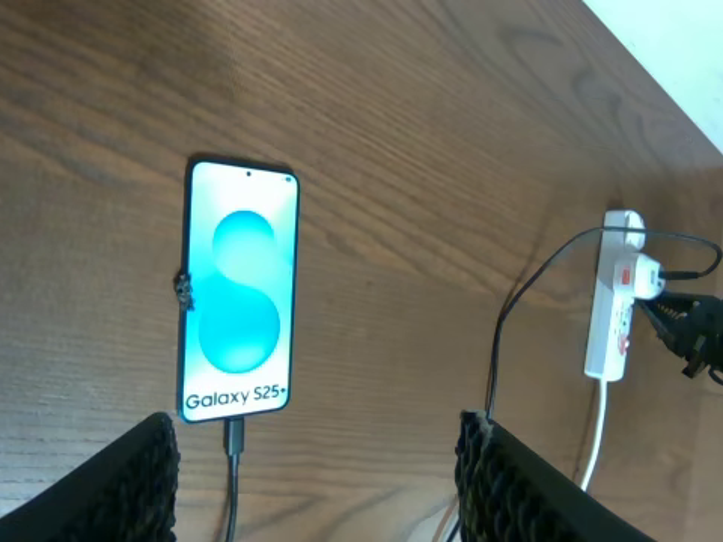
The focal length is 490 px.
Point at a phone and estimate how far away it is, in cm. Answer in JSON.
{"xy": [240, 228], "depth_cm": 30.1}
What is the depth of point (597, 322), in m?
0.582
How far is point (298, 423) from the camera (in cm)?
34.5
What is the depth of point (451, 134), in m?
0.425
